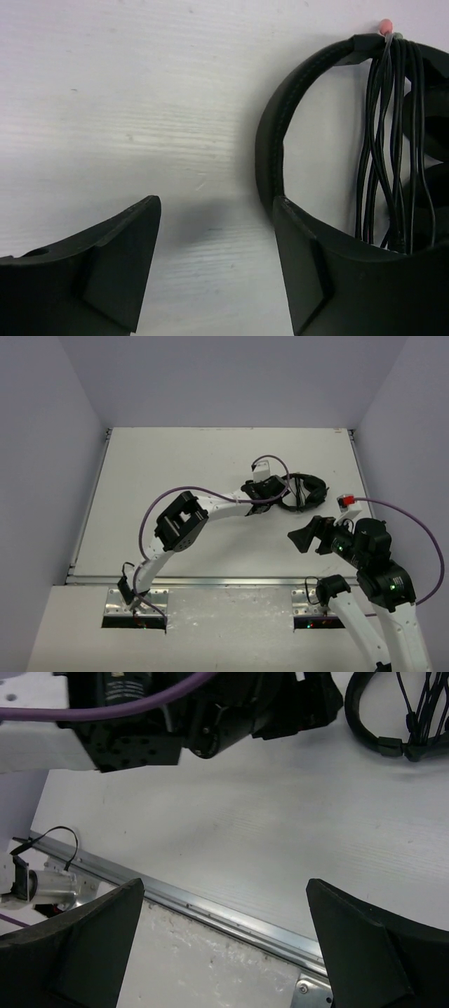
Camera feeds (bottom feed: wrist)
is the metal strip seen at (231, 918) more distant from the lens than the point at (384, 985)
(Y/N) Y
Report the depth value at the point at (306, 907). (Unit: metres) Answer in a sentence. In camera coordinates, the point at (306, 907) has a depth of 0.358 m.
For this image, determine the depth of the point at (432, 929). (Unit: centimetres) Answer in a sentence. The estimated depth of the point at (432, 929) from the camera is 7.8 cm.
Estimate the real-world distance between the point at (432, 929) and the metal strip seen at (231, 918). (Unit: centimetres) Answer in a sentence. The actual distance between the point at (432, 929) and the metal strip seen at (231, 918) is close to 34.2 cm.
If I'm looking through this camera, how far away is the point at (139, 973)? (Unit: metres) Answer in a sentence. Along the camera's viewing axis, the point at (139, 973) is 0.460 m out.
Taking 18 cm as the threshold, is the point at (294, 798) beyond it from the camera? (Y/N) Y
